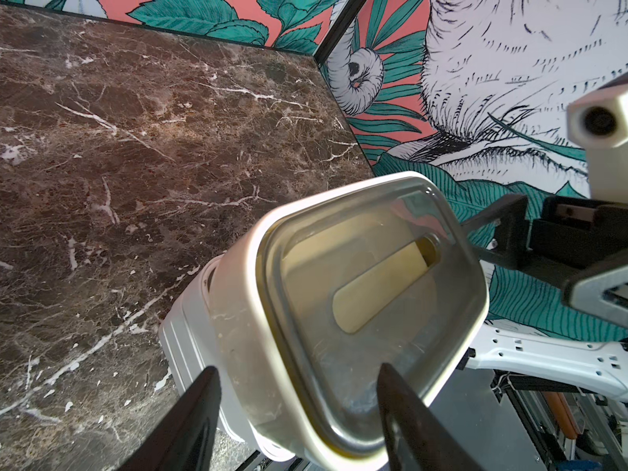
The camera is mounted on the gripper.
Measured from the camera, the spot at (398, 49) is 0.701 meters away.
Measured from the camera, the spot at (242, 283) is 0.099 meters away.
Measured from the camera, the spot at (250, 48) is 0.643 meters away.
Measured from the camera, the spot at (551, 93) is 0.534 meters away.
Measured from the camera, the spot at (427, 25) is 0.643 meters away.
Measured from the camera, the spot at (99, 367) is 0.289 meters away.
